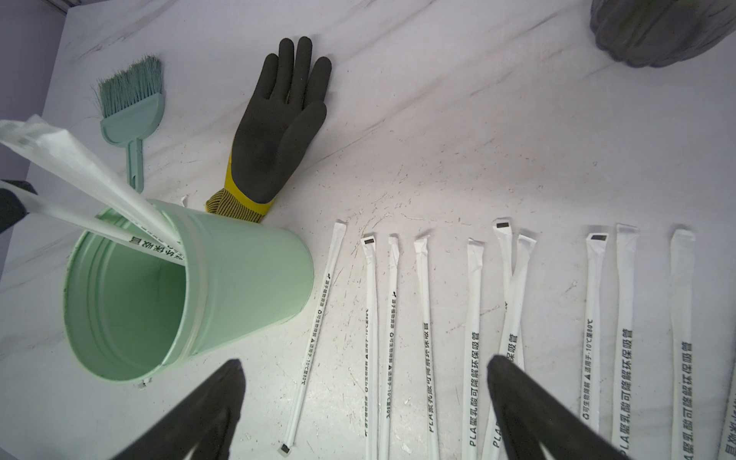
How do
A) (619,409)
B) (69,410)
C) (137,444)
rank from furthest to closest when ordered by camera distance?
(69,410) > (619,409) > (137,444)

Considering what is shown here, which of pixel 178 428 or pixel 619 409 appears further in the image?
pixel 619 409

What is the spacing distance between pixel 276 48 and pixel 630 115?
39.7cm

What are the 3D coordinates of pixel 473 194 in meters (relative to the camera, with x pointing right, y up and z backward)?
(0.111, 0.029, -0.259)

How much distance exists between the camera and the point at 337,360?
10.71 inches

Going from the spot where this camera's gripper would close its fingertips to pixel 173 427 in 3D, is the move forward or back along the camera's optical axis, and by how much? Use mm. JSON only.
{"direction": "back", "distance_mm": 31}

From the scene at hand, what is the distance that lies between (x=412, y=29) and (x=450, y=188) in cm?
18.2

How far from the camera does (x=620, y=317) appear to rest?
0.701 ft

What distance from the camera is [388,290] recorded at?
0.268 m

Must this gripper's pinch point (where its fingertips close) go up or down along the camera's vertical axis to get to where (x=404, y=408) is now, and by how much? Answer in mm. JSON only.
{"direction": "down", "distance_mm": 115}

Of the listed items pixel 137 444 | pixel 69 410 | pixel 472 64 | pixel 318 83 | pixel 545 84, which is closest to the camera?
pixel 137 444

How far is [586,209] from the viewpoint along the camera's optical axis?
23.2 centimetres

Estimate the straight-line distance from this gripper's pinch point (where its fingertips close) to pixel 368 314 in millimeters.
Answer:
173

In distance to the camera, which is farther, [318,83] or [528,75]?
[318,83]

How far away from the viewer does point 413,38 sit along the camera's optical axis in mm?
297

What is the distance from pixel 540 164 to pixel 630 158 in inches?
2.78

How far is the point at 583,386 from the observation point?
21.5 centimetres

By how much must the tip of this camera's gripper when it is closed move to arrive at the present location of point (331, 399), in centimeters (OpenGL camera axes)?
(-3.4, -11.9, -17.4)

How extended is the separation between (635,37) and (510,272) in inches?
8.44

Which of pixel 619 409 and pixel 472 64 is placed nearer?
pixel 619 409

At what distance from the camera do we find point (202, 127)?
1.189 feet

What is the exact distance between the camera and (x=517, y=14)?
0.270 m

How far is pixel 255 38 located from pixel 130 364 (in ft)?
1.236

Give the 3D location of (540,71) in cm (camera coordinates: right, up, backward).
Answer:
(17.7, 14.3, -25.7)

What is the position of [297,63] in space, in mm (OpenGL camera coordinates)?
(-79, 181, -310)

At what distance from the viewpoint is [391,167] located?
28.4 centimetres

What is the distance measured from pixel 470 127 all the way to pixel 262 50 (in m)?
0.291
